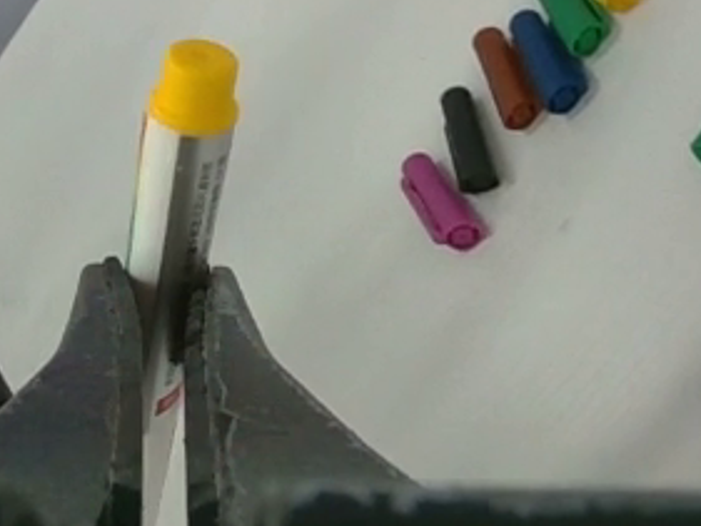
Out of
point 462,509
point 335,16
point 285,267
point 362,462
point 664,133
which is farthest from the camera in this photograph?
point 335,16

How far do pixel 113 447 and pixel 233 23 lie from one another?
44.0 centimetres

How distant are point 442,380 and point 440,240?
0.044 meters

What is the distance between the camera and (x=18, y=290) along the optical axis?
54.8cm

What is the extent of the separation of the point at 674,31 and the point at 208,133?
0.227 m

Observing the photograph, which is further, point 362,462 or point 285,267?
point 285,267

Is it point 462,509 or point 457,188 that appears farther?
point 457,188

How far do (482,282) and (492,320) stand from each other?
0.043 feet

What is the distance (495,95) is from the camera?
35.3 cm

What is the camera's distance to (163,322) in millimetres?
117

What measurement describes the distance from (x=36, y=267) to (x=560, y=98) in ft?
1.017

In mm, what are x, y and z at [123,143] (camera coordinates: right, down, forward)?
(-114, -60, 531)

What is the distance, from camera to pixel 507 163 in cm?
35.2

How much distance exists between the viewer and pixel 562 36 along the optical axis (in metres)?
0.343

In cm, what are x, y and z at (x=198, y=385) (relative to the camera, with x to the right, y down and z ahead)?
(-1.4, 1.1, 10.1)

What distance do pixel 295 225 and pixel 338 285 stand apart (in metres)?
0.039

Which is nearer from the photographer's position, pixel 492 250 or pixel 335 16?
pixel 492 250

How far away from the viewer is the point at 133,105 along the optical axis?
1.777 feet

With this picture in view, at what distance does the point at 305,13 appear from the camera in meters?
0.464

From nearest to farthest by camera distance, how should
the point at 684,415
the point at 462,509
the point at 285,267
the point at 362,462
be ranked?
the point at 462,509 → the point at 362,462 → the point at 684,415 → the point at 285,267

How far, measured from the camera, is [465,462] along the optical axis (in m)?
0.319

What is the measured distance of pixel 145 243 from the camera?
0.141 meters

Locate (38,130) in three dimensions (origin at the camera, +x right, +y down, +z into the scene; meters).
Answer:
(-0.183, -0.077, 0.612)
